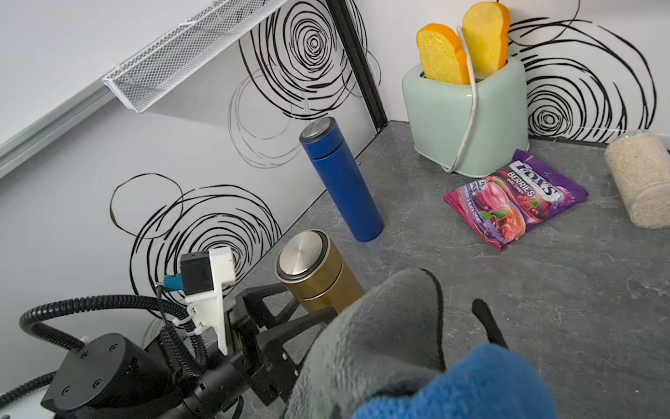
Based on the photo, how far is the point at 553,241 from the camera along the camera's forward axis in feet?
1.462

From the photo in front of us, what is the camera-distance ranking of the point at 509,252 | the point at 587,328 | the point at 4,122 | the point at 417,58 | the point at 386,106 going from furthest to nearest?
the point at 386,106
the point at 417,58
the point at 4,122
the point at 509,252
the point at 587,328

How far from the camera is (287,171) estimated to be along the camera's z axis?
803mm

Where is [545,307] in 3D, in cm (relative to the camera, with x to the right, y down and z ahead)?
(27.2, 11.8, 39.1)

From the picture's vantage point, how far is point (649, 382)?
0.299 metres

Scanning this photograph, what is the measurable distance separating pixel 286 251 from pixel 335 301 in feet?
0.240

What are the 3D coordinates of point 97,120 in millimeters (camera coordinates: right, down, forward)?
(-383, -132, 564)

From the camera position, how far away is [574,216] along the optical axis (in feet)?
1.499

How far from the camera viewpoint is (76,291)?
0.597 metres

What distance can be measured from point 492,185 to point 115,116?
2.072 ft

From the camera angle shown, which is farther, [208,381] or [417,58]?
[417,58]

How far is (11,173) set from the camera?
51.7cm

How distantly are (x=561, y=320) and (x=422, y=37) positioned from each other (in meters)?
0.448

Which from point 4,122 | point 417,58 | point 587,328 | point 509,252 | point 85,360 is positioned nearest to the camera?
point 85,360

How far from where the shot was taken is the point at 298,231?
2.403ft

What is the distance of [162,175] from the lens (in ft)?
2.104

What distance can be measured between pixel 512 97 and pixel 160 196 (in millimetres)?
643

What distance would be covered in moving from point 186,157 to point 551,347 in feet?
2.197

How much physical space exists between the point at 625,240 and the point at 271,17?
72.0 centimetres

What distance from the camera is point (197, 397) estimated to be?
0.986 ft

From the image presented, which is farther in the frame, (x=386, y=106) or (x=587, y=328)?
(x=386, y=106)

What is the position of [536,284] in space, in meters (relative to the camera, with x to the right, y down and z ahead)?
(0.275, 0.096, 0.417)

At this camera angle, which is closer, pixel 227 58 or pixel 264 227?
pixel 227 58
